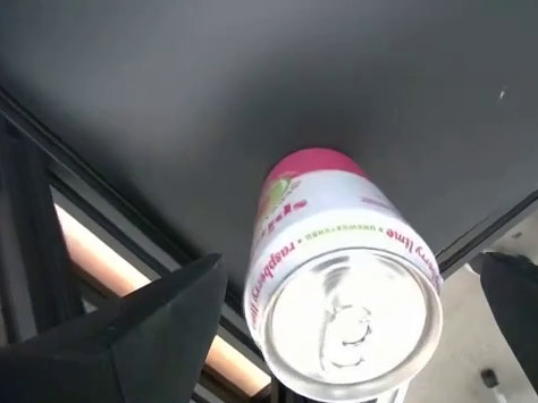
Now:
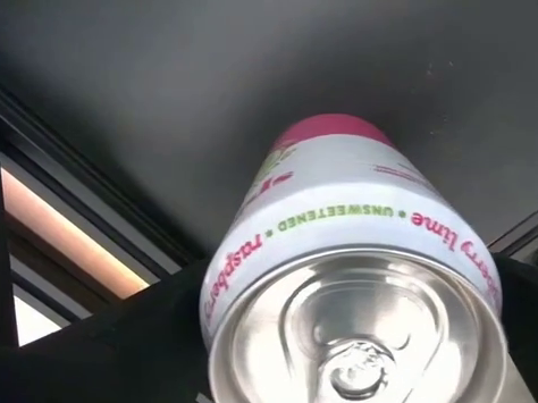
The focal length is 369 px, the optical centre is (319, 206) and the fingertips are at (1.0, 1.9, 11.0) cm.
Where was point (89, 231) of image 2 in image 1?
[125, 255]
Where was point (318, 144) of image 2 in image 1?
[318, 178]
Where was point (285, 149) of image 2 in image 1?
[290, 179]
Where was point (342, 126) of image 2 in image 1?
[332, 161]
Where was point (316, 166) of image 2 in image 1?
[322, 196]
